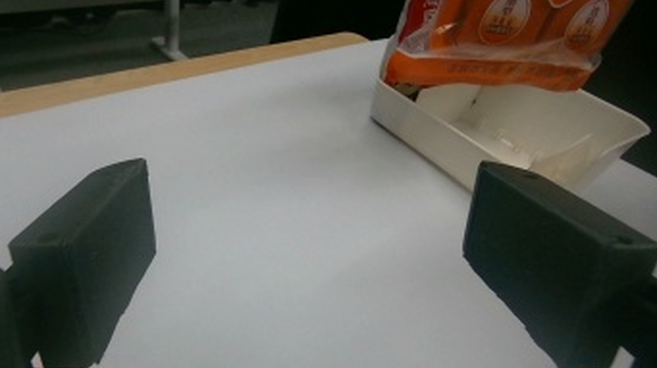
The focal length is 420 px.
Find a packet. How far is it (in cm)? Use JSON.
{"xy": [498, 27], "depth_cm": 30.1}
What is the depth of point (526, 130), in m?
0.47
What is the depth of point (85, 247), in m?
0.07
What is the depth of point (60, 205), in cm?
7.7
